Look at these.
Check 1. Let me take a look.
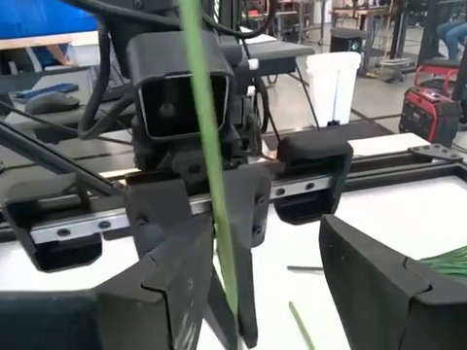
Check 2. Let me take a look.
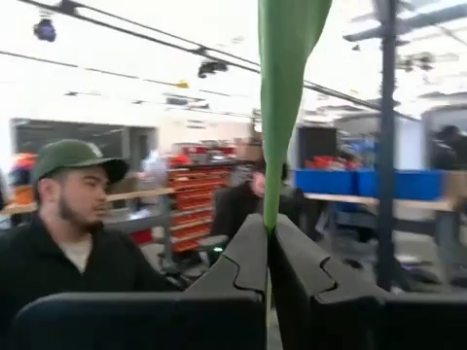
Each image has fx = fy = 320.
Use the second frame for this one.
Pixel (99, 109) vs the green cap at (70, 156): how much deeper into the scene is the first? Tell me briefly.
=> 277.1 centimeters behind.
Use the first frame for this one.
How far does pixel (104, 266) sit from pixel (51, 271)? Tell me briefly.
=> About 24.0 centimeters.
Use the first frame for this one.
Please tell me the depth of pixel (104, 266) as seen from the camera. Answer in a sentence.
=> It's 39.3 centimeters away.
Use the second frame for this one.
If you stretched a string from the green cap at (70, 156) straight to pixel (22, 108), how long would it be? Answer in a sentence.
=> I'd say 302.2 centimeters.
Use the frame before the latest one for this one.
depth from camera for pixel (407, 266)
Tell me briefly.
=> 6.9 centimeters.
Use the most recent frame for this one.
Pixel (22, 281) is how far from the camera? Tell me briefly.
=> Depth: 65.4 centimeters.
